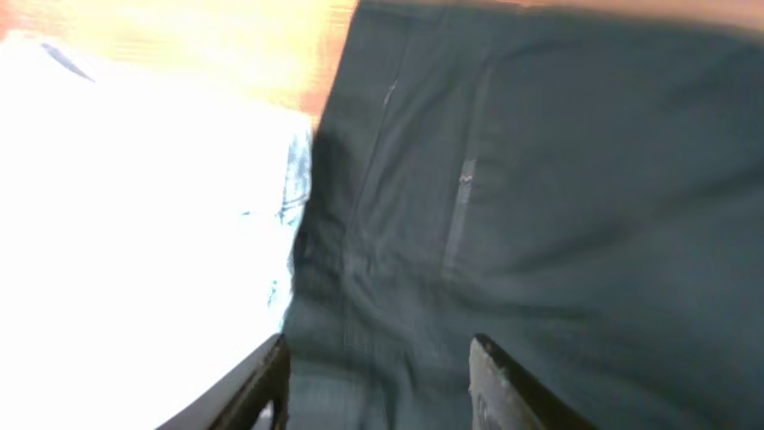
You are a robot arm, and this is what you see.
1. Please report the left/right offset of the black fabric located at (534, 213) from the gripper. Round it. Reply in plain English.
The side-to-side move that centers the gripper on the black fabric located at (534, 213) is 9 centimeters to the right.
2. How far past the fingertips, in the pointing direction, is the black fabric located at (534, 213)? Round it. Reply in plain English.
The axial distance from the jaws to the black fabric located at (534, 213) is 14 centimeters.
